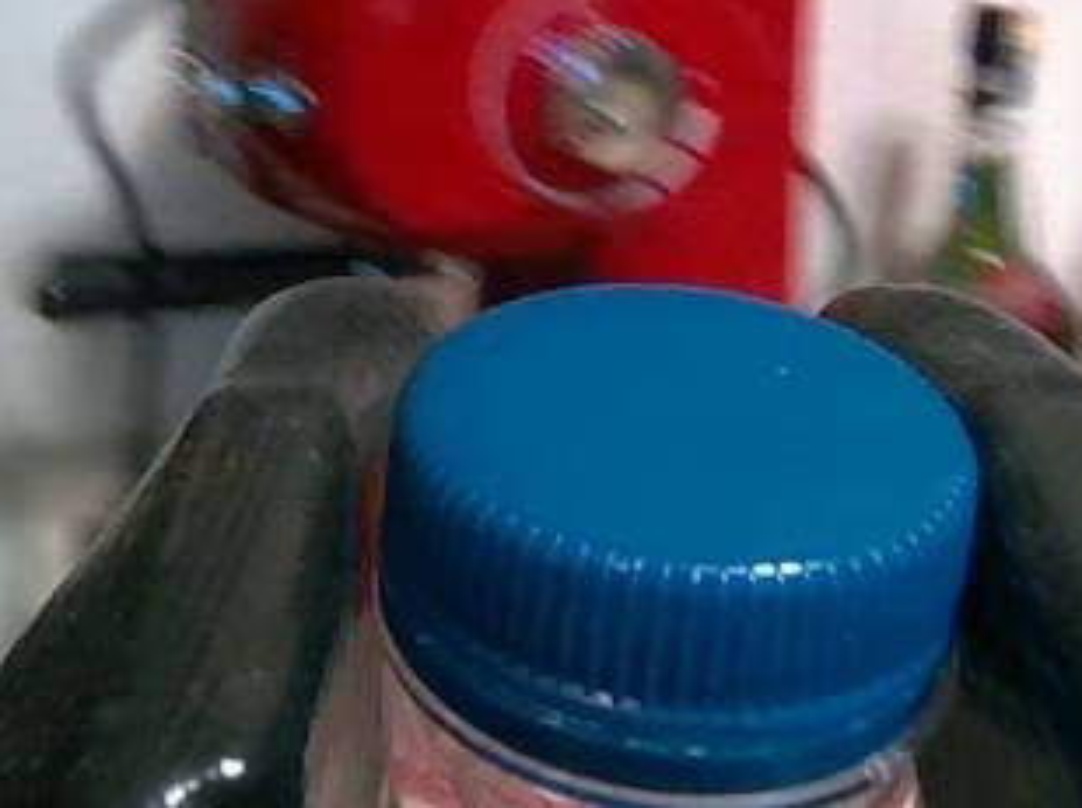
**Question:** Facing the lens head-on, would the dark bottle at (x=985, y=260) be off to your right or left?
**Answer:** Left.

**Question:** From the camera's viewpoint, would 'go left of the dark bottle at (x=985, y=260)' be a good hint for finding the blue cap at (x=684, y=508)?
**Answer:** Yes.

**Question:** Rebuilding this photo as paper cutout layers, should the dark bottle at (x=985, y=260) be placed in front of the blue cap at (x=684, y=508)?
**Answer:** No.

